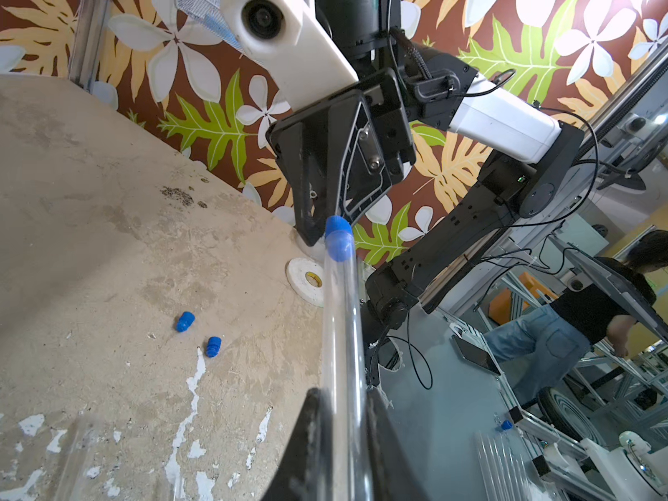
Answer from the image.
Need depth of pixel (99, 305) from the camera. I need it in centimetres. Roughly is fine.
32 centimetres
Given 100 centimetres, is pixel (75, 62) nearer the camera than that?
yes
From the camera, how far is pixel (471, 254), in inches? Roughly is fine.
30 inches
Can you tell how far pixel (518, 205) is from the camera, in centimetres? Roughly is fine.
40 centimetres
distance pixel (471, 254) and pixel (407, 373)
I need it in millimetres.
375 millimetres
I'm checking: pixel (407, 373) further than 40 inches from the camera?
no
